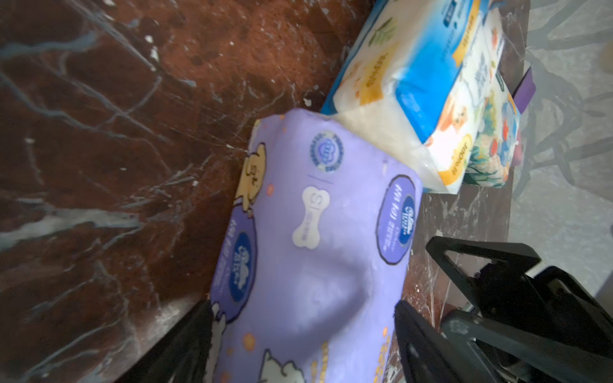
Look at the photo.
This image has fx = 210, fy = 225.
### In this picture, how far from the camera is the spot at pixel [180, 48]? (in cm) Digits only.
10.1

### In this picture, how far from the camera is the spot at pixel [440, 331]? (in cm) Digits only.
31.6

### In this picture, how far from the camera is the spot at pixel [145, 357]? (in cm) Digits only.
6.4

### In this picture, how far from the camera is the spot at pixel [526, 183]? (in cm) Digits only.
54.3

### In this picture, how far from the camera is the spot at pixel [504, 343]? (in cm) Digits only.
11.9

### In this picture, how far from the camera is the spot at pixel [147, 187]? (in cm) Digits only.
9.8

